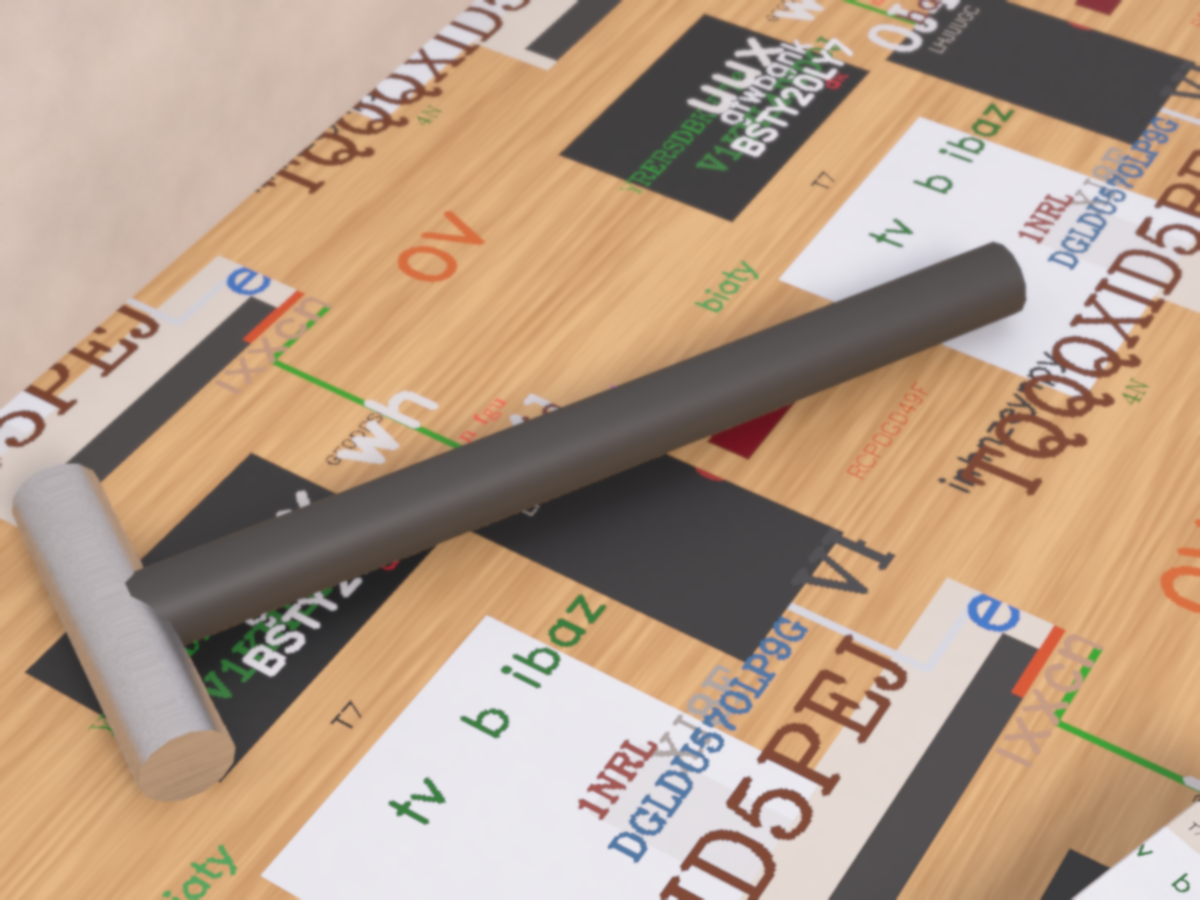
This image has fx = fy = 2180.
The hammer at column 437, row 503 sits 62.7 centimetres from the camera.
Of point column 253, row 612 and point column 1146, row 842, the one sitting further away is point column 253, row 612.
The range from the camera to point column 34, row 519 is 62.4 centimetres.
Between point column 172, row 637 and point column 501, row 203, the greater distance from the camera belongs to point column 501, row 203.
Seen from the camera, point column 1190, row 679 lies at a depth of 60.5 centimetres.
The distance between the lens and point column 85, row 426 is 68.2 centimetres.
